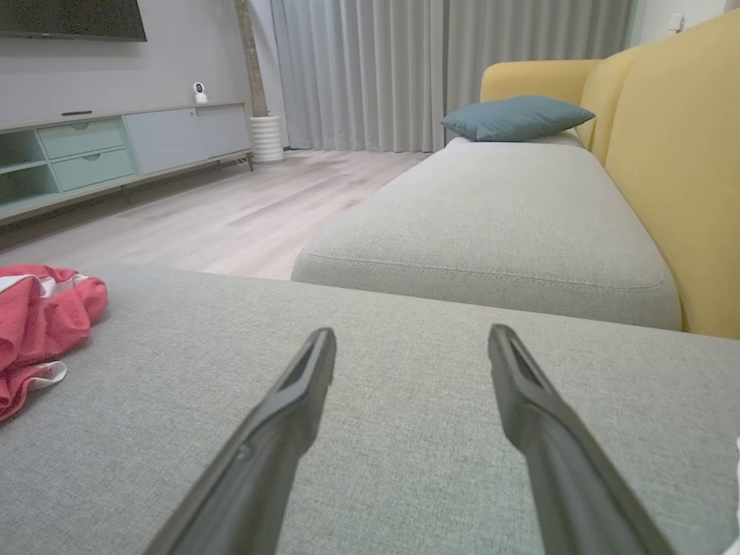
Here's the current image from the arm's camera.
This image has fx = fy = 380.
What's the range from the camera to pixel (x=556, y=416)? 2.8 inches.
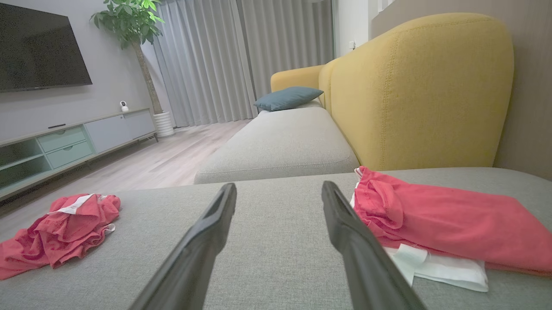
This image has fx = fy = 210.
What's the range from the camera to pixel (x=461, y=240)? 8.0 inches.
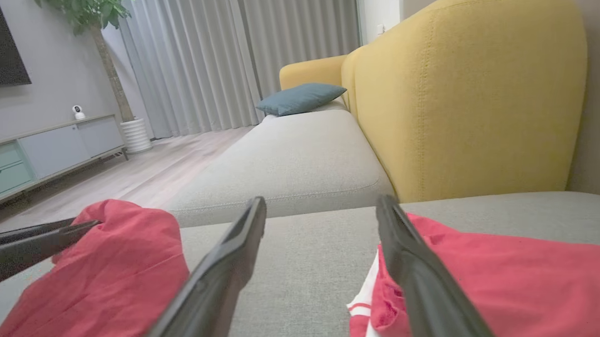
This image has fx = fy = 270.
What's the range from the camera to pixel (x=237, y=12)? 135.5 inches.
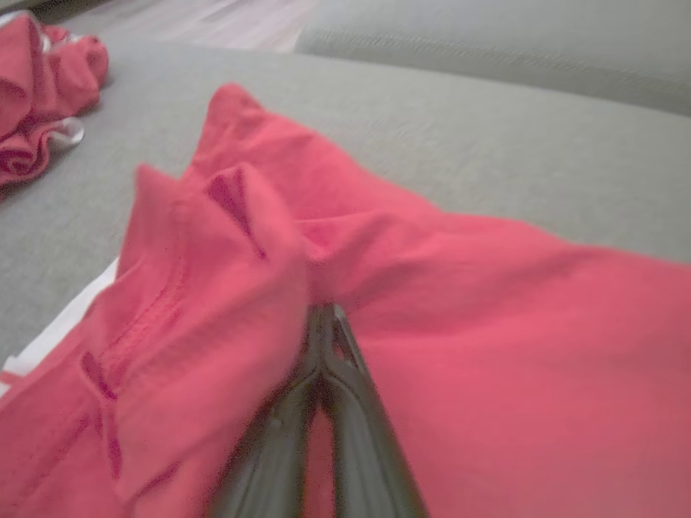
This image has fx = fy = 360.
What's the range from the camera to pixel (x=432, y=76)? 10.5 inches.
